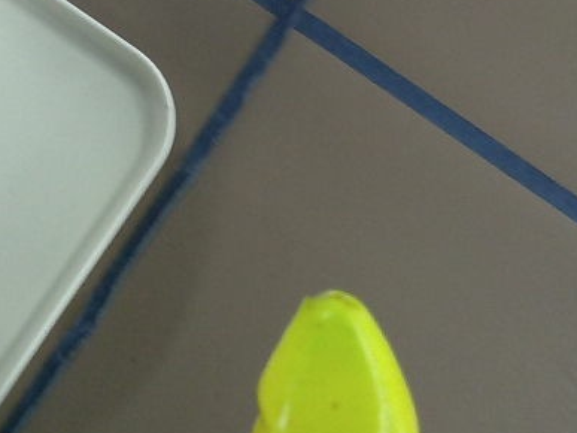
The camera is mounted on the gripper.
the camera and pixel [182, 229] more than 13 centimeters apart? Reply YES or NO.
YES

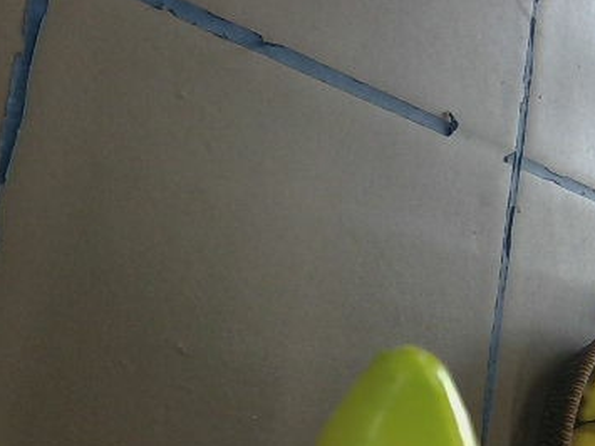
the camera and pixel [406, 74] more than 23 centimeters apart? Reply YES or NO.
YES

